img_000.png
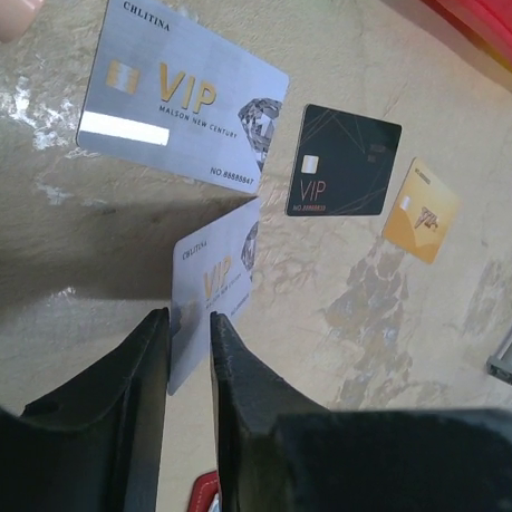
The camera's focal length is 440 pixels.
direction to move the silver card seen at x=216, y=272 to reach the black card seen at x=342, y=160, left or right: right
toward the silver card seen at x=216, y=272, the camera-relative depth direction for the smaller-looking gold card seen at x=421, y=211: closer
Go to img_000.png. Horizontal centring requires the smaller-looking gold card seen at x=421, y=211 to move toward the left.
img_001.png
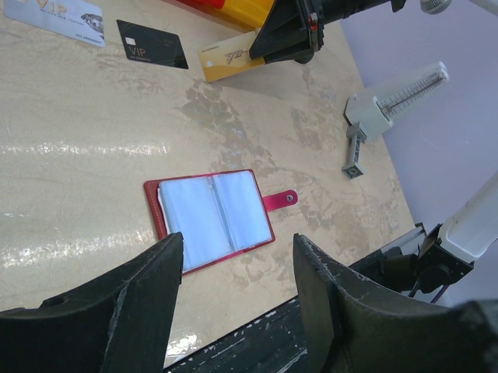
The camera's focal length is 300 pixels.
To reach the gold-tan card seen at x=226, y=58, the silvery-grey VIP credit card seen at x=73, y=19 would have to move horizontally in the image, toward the right.
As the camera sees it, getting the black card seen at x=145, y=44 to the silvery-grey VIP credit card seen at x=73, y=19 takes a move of 6 cm to the left, 0 cm up and 5 cm back.
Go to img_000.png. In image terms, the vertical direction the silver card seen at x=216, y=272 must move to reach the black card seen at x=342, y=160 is up.
